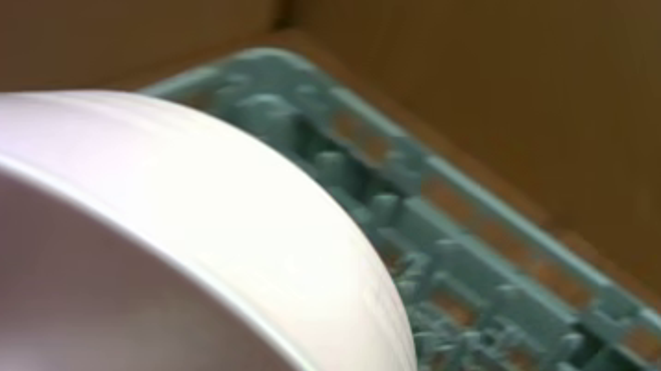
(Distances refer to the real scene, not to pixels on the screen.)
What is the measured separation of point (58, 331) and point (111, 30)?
45.1 centimetres

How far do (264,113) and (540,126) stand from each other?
0.803 ft

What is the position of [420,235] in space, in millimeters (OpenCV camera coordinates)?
(69, 38, 447)

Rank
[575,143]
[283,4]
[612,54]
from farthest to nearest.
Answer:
[283,4]
[575,143]
[612,54]

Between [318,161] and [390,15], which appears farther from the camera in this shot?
[390,15]

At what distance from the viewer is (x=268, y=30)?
69.7 centimetres

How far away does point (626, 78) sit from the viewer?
0.47 m

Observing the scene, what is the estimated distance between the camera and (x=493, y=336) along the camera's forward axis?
0.42m

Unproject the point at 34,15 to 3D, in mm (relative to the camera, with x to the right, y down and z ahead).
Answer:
(-220, -127, 495)

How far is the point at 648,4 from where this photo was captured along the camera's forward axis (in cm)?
43.6

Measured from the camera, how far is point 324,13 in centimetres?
65.8

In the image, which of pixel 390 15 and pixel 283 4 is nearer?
pixel 390 15

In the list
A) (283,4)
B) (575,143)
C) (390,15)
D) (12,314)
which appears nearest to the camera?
(12,314)

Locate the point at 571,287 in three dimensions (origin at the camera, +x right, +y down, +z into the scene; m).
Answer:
(0.171, 0.072, 0.403)

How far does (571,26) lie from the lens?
0.48 meters

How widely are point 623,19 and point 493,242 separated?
0.678ft

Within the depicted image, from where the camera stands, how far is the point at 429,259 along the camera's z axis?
1.457 ft

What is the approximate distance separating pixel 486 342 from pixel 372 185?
14.6cm

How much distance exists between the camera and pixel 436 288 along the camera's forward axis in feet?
1.45

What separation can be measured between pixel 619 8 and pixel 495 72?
124 mm

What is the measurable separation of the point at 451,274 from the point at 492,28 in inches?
9.21

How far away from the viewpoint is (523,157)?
21.92 inches

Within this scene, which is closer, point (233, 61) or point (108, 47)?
point (233, 61)
